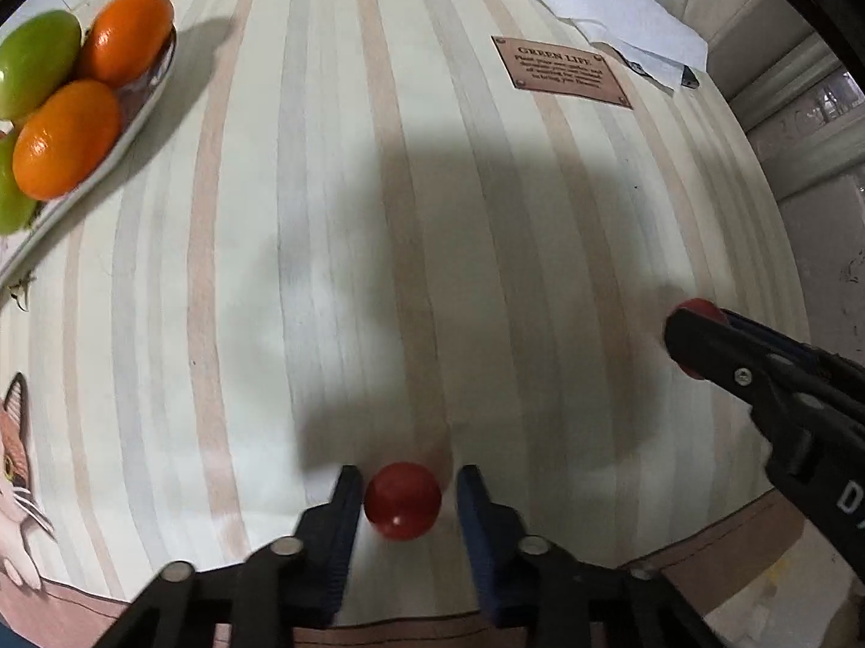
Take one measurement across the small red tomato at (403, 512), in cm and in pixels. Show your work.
True size ≈ 2.7 cm
Opposite edges: (403, 461), (403, 541)
Apparent size = 541 - 461 = 80 px
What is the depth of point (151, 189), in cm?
13.1
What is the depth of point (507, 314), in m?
0.13
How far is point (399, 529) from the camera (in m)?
0.11
